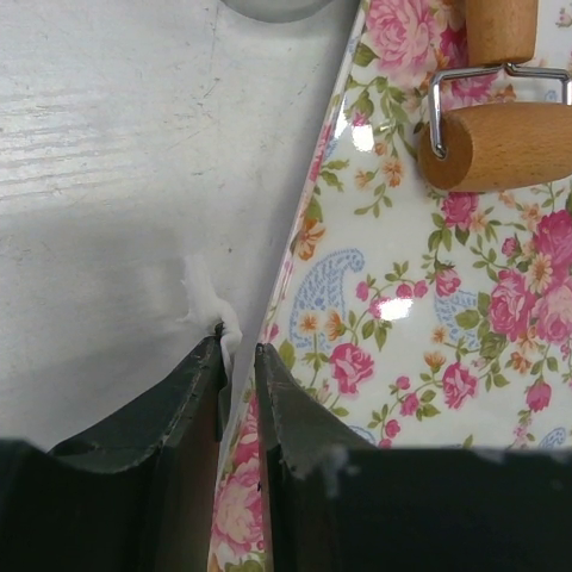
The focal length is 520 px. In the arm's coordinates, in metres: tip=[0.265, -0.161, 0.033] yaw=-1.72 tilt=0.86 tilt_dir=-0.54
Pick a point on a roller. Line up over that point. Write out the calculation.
Roller: at (498, 145)
Where the gripper would land: (212, 336)
Gap right in the image ≈ 0.087 m
Gap up in the image ≈ 0.062 m
Image right, in the arm's axes = (cos(yaw), sin(yaw)) = (cos(-1.72), sin(-1.72)) = (-0.149, -0.989)
Image up, in the arm's axes = (-sin(yaw), cos(yaw)) = (0.989, -0.149)
Move = gap right * image right + gap up * image up = 0.087 * (-0.149, -0.989) + 0.062 * (0.989, -0.149) = (0.048, -0.095) m
Target = tip + move = (0.265, -0.161) + (0.048, -0.095) = (0.313, -0.256) m
Length of the move = sqrt(0.048^2 + (-0.095)^2) = 0.106 m
Lined up before the move (within 0.02 m)? 0.106 >= 0.02, so no
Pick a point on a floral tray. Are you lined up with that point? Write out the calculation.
Floral tray: at (474, 318)
Where the gripper would land: (212, 336)
Gap right in the image ≈ 0.111 m
Gap up in the image ≈ 0.000 m
Image right, in the arm's axes = (cos(yaw), sin(yaw)) = (cos(-1.72), sin(-1.72)) = (-0.149, -0.989)
Image up, in the arm's axes = (-sin(yaw), cos(yaw)) = (0.989, -0.149)
Move = gap right * image right + gap up * image up = 0.111 * (-0.149, -0.989) + 0.000 * (0.989, -0.149) = (-0.017, -0.110) m
Target = tip + move = (0.265, -0.161) + (-0.017, -0.110) = (0.248, -0.271) m
Length of the move = sqrt((-0.017)^2 + (-0.110)^2) = 0.111 m
Lined up (within 0.02 m)? 0.111 >= 0.02, so no
